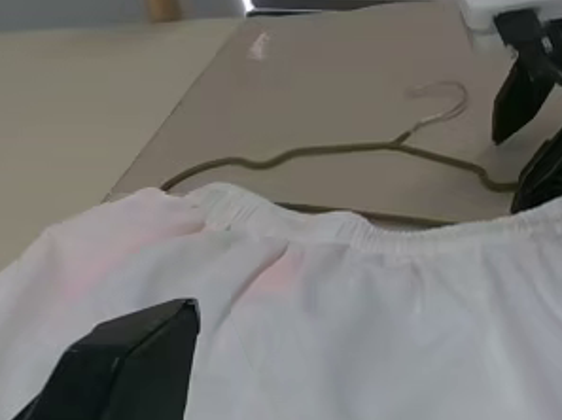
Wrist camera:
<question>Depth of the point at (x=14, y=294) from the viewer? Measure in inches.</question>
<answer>16.7 inches</answer>
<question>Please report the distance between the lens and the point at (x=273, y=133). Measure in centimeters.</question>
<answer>56.0 centimeters</answer>
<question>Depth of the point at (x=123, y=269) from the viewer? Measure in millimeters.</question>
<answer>414 millimeters</answer>
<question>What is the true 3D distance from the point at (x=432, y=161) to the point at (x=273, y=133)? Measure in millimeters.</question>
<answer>130 millimeters</answer>
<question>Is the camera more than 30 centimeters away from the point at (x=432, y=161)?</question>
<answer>yes</answer>
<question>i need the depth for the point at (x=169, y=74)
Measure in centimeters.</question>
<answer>69.9 centimeters</answer>
